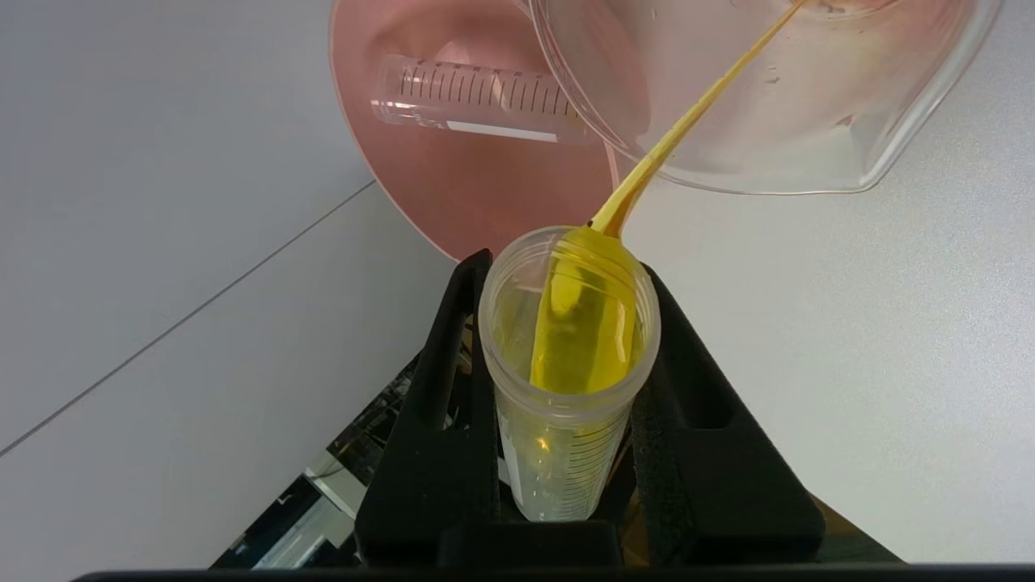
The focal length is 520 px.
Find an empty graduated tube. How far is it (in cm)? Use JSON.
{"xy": [477, 97], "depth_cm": 22.7}
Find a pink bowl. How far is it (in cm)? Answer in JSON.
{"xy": [454, 185], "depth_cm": 28.4}
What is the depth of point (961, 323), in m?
0.213
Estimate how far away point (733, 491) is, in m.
0.068
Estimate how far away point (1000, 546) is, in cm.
27.7
